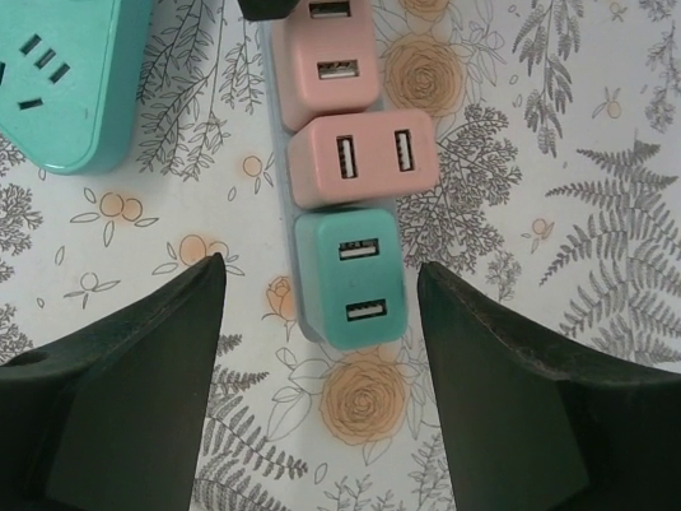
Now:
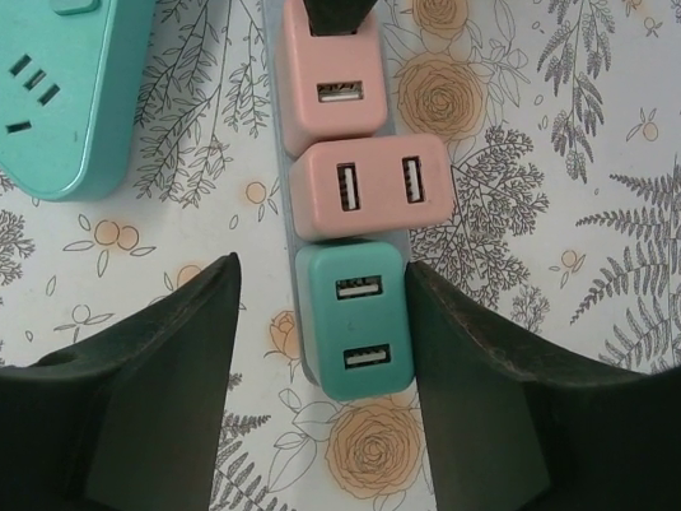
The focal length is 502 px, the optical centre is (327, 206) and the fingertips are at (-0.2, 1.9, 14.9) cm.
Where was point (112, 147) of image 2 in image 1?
[118, 123]
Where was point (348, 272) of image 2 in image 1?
[348, 236]
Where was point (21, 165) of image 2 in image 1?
[33, 140]
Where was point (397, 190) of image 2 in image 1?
[390, 160]
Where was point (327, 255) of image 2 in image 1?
[330, 220]
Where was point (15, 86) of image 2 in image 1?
[26, 64]
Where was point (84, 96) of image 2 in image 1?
[94, 75]
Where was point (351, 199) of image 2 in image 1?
[349, 168]
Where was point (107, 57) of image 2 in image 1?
[115, 38]
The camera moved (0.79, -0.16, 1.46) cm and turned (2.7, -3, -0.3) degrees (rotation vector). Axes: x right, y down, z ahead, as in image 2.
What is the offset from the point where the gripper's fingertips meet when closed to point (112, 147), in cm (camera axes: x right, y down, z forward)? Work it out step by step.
Same point in image 1: (118, 123)
Lens distortion: small
With the camera's turn undone = (118, 123) rotated by (-2.7, 3, 0.3) degrees = (150, 148)
Shift in x = 150 - 112 = 38 px
Pixels from centre = 150 - 327 = -177 px
Depth = (focal length · move right - pixels from centre · move ahead) / shift = (502 · 0.79 - (-177) · 1.46) / 38 = (396.58 - (-258.42)) / 38 = 655 / 38 = 17.2 cm
Right of the camera = (x - centre x) · depth / focal length = (112 - 327) · 17.2 / 502 = -7.4 cm
Down from the camera = (y - centre y) · depth / focal length = (147 - 206) · 17.2 / 502 = -2.0 cm
From the fingertips = (right, down, depth) - fingertips = (-7.4, -2.0, 17.2) - (-0.2, 1.9, 14.9) = (-7.2, -3.9, 2.3) cm
Between the fingers? no
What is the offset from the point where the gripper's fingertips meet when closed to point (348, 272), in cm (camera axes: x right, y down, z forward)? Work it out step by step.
Same point in image 1: (348, 236)
Lens distortion: small
With the camera's turn undone = (348, 236) rotated by (-2.7, 3, 0.3) degrees = (374, 260)
Shift in x = 374 - 348 = 26 px
Pixels from centre = 374 - 327 = 47 px
Depth = (focal length · move right - pixels from centre · move ahead) / shift = (502 · 0.79 - 47 · 1.46) / 26 = (396.58 - 68.62) / 26 = 327.96 / 26 = 12.6 cm
Right of the camera = (x - centre x) · depth / focal length = (348 - 327) · 12.6 / 502 = 0.5 cm
Down from the camera = (y - centre y) · depth / focal length = (272 - 206) · 12.6 / 502 = 1.7 cm
From the fingertips = (right, down, depth) - fingertips = (0.5, 1.7, 12.6) - (-0.2, 1.9, 14.9) = (0.7, -0.2, -2.3) cm
Between the fingers? no
